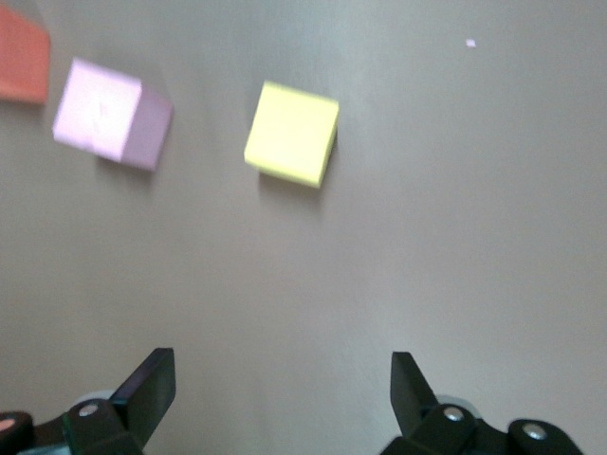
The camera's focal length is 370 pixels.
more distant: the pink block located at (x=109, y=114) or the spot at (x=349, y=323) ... the spot at (x=349, y=323)
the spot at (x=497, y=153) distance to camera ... 12.9 in
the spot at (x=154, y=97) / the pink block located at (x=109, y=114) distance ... 1.5 in
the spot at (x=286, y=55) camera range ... 13.1 in
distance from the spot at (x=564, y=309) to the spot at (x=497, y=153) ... 6.1 in
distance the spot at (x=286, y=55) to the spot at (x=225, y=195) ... 5.5 in
